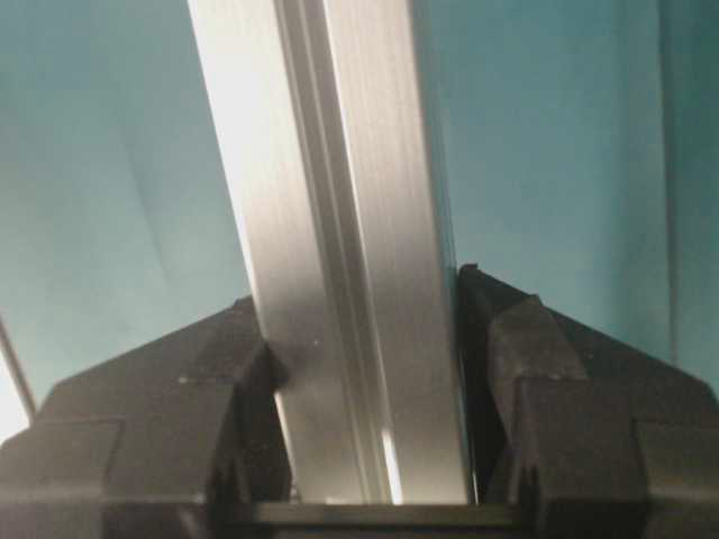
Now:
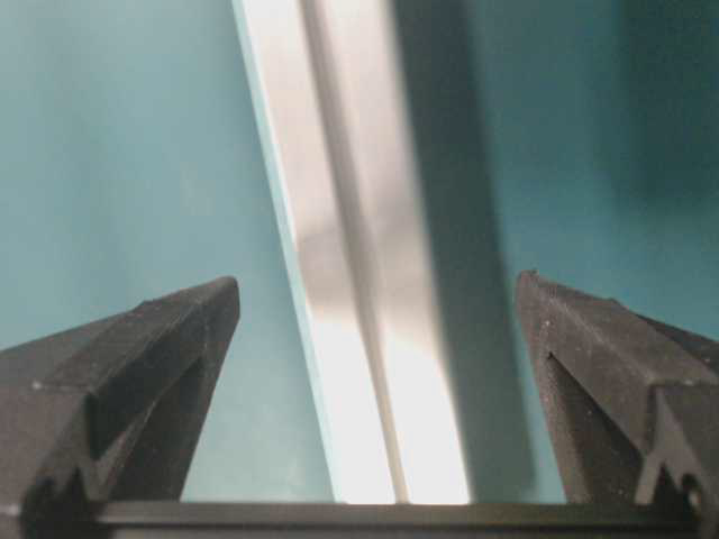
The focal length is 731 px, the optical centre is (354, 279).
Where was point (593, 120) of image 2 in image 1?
out of view
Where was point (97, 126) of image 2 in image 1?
out of view
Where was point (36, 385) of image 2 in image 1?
on the gripper
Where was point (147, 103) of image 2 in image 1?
out of view
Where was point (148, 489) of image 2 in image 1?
on the gripper
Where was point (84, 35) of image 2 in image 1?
out of view
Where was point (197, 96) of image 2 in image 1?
out of view
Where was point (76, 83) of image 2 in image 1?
out of view
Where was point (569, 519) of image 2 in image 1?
on the gripper
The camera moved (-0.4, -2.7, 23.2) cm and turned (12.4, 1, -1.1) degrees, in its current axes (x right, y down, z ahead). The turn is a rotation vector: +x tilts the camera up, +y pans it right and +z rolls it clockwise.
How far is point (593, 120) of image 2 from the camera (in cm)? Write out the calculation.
Same point in image 1: out of view, so can't triangulate
Depth by eye ~ 19.7 cm
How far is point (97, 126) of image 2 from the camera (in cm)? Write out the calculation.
Same point in image 1: out of view, so can't triangulate
Depth by eye ~ 21.5 cm
